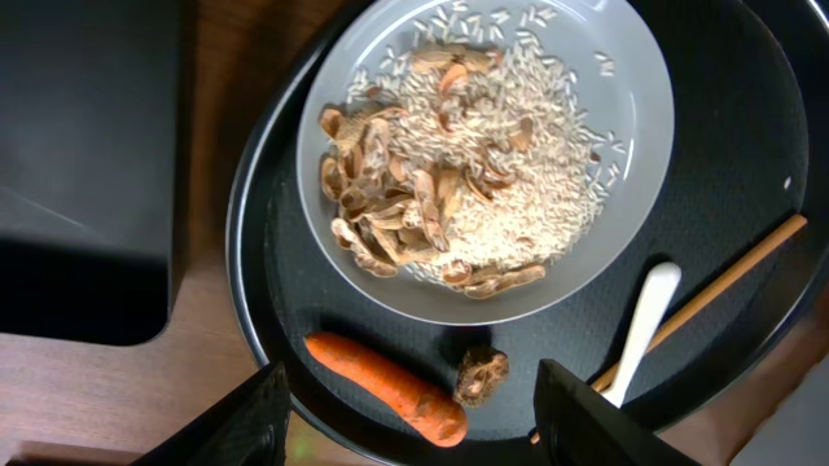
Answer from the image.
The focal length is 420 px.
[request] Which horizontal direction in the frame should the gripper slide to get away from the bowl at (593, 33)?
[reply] left
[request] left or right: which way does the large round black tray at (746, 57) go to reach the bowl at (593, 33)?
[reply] left
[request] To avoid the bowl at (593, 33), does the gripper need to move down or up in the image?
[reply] down
